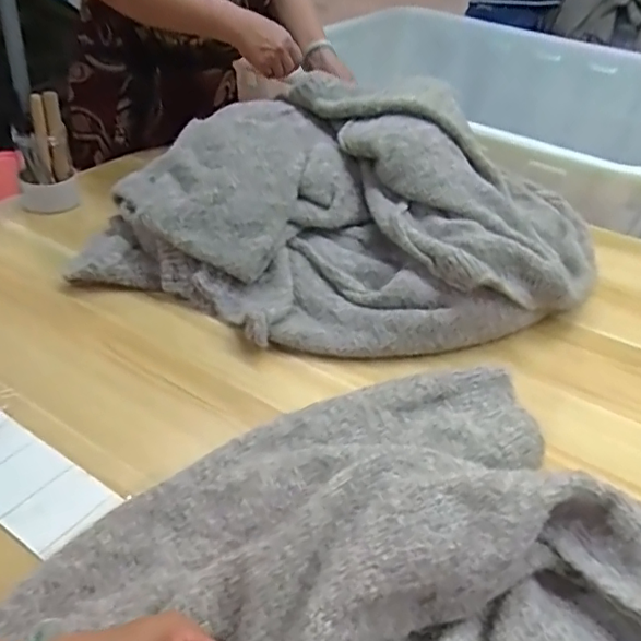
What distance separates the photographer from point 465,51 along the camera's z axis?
1.609 metres

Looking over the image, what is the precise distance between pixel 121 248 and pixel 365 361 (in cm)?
32.7

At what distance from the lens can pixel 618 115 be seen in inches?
62.06

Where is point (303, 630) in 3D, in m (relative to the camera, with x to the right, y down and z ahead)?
(-0.011, 0.193, 0.389)

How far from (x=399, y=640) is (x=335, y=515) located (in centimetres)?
9.2

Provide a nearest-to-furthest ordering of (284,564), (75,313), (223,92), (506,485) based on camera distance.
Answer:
(284,564) < (506,485) < (75,313) < (223,92)

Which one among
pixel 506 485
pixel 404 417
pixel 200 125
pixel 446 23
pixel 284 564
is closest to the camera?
pixel 284 564

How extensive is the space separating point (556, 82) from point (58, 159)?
50.71 inches

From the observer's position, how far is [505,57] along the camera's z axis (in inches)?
63.44

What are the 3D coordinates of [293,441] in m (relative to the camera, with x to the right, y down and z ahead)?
(-0.025, 0.112, 0.575)

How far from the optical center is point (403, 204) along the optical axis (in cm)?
78.5

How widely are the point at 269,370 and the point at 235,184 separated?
10.01 inches

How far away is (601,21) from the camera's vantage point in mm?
1947

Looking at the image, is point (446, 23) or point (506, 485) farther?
point (446, 23)

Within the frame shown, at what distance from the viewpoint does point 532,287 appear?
2.427 ft

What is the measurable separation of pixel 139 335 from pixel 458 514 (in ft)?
1.361

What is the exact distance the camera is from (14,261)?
76.8 cm

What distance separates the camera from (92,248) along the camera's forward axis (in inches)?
29.51

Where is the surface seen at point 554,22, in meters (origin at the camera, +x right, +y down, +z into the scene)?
(0.737, -0.941, 1.959)

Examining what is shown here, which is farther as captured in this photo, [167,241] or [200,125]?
[200,125]

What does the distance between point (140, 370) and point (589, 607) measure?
1.524 feet

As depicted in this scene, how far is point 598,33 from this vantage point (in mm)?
1969

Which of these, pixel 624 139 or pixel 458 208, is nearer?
pixel 458 208
